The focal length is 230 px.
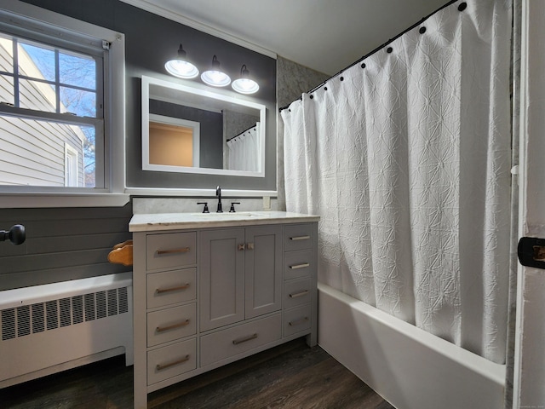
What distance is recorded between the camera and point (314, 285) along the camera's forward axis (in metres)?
1.61

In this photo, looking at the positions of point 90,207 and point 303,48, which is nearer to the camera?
point 90,207

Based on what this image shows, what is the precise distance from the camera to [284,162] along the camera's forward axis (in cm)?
217

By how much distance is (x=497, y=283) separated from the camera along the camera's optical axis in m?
0.92

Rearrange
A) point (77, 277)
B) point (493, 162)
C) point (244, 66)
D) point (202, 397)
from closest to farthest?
point (493, 162) < point (202, 397) < point (77, 277) < point (244, 66)

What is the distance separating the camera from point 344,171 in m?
1.56

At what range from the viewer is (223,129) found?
76.5 inches

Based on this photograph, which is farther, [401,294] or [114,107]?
[114,107]

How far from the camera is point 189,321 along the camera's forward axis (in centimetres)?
119

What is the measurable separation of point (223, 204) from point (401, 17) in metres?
1.99

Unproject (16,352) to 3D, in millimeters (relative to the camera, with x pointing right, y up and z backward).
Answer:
(-1307, -755, -1183)

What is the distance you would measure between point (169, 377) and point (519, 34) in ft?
5.96

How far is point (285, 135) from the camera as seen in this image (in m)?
2.14

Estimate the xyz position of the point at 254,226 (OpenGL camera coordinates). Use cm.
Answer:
(-11, -13, -136)

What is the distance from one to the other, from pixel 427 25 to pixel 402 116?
15.9 inches

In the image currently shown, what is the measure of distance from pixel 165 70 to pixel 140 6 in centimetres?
42

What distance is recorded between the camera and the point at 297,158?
1.99 m

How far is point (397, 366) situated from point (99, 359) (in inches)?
65.7

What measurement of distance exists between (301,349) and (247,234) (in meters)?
0.95

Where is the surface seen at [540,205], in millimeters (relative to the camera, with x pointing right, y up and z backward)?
(529, -3, -457)

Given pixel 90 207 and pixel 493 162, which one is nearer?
pixel 493 162

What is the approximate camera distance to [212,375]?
4.50 feet

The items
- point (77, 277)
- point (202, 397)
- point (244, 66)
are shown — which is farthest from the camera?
point (244, 66)
